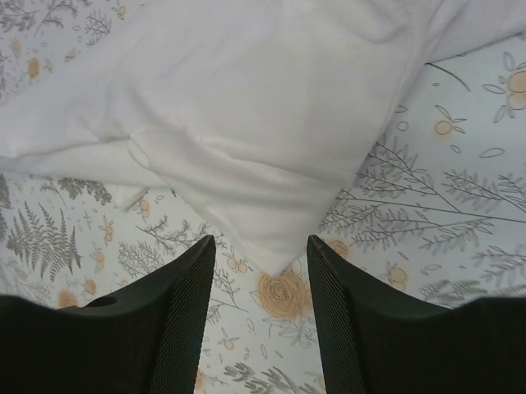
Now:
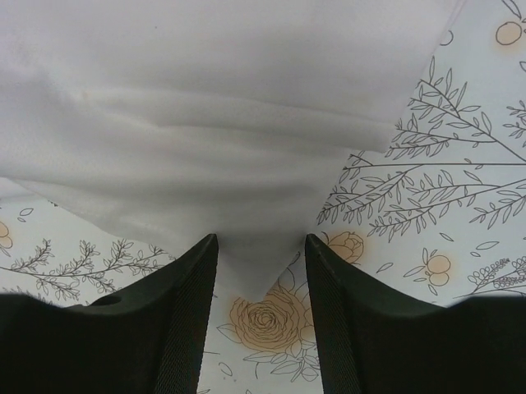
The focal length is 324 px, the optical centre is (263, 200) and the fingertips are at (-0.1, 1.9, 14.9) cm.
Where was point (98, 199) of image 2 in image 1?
[197, 192]
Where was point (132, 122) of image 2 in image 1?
[222, 156]
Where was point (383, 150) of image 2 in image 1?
[362, 190]
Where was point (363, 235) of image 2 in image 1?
[347, 244]
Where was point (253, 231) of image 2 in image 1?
[279, 231]
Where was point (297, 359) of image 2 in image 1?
[297, 328]
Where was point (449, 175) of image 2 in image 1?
[406, 212]
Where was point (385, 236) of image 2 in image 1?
[361, 248]
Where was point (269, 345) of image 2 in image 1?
[280, 312]
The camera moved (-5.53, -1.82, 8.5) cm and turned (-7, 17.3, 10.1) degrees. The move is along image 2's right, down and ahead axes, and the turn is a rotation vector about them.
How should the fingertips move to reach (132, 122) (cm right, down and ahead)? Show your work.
In image 1: (222, 156)
Lens distortion: small
With the camera's turn undone = (222, 156) rotated by (7, -17.3, -10.1) degrees = (101, 127)
Shift in x = 101 − 132 = -31 px
Pixels from centre = 101 − 263 = -162 px
Depth = (focal length × move right − pixels from centre × move ahead) ÷ shift = (324 × (-5.53) − (-162) × 8.5) ÷ (-31) = (-1791.72 − (-1377)) ÷ (-31) = -414.72 ÷ (-31) = 13.4 cm
Right of the camera = (x − centre x) × depth ÷ focal length = (132 − 263) × 13.4 ÷ 324 = -5.4 cm
Down from the camera = (y − centre y) × depth ÷ focal length = (122 − 200) × 13.4 ÷ 324 = -3.2 cm
Offset = (right, down, depth) − fingertips = (-5.4, -3.2, 13.4) − (-0.1, 1.9, 14.9) = (-5.3, -5.1, -1.5) cm
Would the fingertips close on that exact spot? no
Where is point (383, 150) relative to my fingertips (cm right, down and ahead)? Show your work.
In image 1: (362, 190)
Lens distortion: small
With the camera's turn undone = (362, 190) rotated by (7, -17.3, -10.1) degrees = (256, 143)
Shift in x = 256 − 383 = -127 px
Pixels from centre = 256 − 263 = -7 px
Depth = (focal length × move right − pixels from centre × move ahead) ÷ shift = (324 × (-5.53) − (-7) × 8.5) ÷ (-127) = (-1791.72 − (-59.5)) ÷ (-127) = -1732.22 ÷ (-127) = 13.6 cm
Right of the camera = (x − centre x) × depth ÷ focal length = (383 − 263) × 13.6 ÷ 324 = 5.0 cm
Down from the camera = (y − centre y) × depth ÷ focal length = (150 − 200) × 13.6 ÷ 324 = -2.1 cm
Offset = (right, down, depth) − fingertips = (5.0, -2.1, 13.6) − (-0.1, 1.9, 14.9) = (5.1, -4.0, -1.3) cm
Would the fingertips close on that exact spot? no
